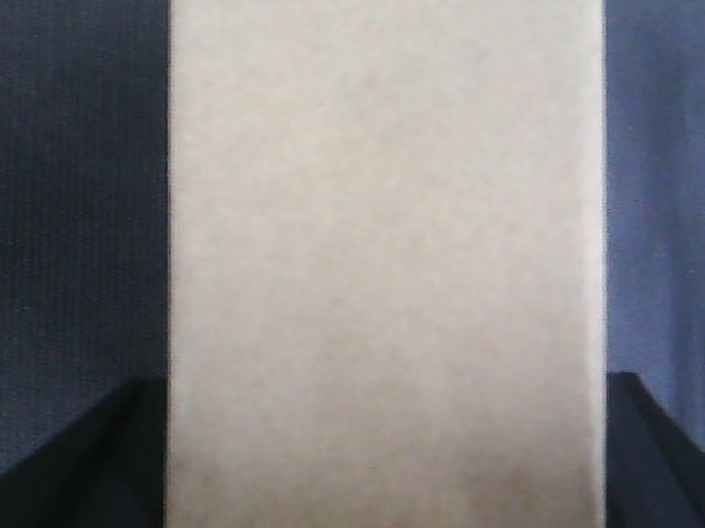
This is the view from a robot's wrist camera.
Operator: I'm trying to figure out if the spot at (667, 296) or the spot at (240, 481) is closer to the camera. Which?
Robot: The spot at (240, 481).
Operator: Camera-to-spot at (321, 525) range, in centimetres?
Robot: 7.8 centimetres.
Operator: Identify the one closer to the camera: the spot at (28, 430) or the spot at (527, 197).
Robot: The spot at (527, 197).
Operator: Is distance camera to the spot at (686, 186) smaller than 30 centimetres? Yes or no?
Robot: No.
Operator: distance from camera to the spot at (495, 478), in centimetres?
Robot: 7.7 centimetres.
